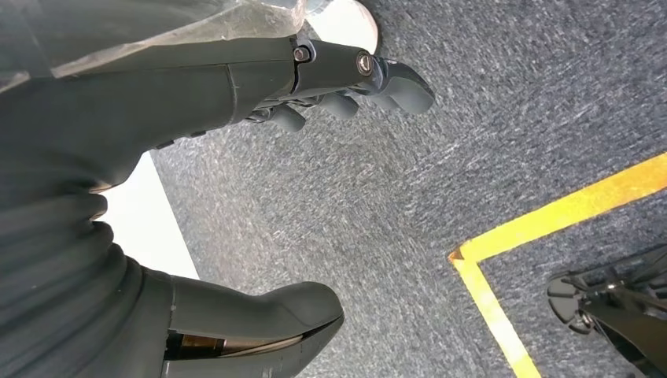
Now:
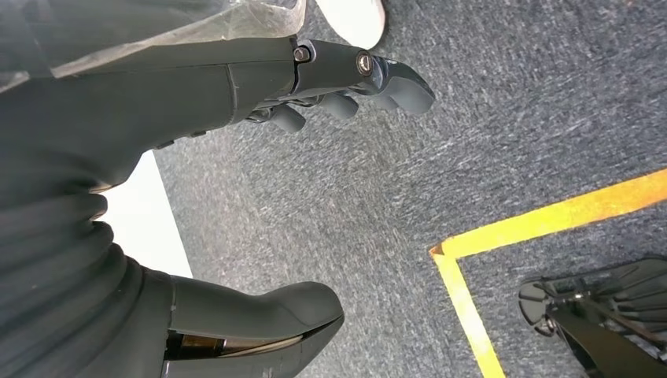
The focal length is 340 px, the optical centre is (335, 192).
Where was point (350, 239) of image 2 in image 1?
[366, 254]
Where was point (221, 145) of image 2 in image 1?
[229, 174]
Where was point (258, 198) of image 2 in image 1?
[270, 223]
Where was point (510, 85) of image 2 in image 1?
[509, 80]
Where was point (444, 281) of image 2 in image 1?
[467, 287]
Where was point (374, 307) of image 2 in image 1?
[398, 322]
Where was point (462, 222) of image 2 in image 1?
[479, 223]
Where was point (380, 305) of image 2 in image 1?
[404, 320]
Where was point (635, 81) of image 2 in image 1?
[638, 60]
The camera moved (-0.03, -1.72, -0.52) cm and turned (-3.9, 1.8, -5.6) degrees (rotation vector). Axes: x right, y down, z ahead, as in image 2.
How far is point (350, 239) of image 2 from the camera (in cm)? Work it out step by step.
Match in image 1: (366, 254)
Lens distortion: small
Without the rotation = (366, 254) rotated by (3.9, -1.8, 5.6) degrees = (350, 232)
Parallax in y = 232 - 239 = -7 px, too small to triangulate
Estimated depth: about 83.8 cm
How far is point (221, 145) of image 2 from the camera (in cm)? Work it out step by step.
Match in image 1: (229, 174)
Lens distortion: small
Without the rotation = (229, 174) rotated by (3.9, -1.8, 5.6) degrees = (220, 139)
Parallax in y = 139 - 145 = -6 px, too small to triangulate
Estimated depth: about 113.2 cm
